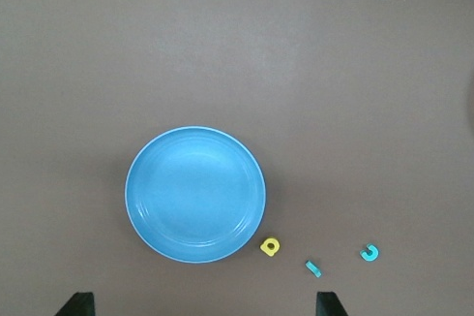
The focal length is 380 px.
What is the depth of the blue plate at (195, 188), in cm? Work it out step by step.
True size ≈ 19.7 cm
Edges: (125, 194), (265, 194)
Apparent size = 265 - 125 = 140 px
Distance from the camera = focal length * true size / apparent size = 380 * 19.7 / 140 = 53.5 cm
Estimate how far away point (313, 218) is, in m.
0.562
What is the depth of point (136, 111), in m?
0.534
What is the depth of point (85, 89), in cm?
52.8
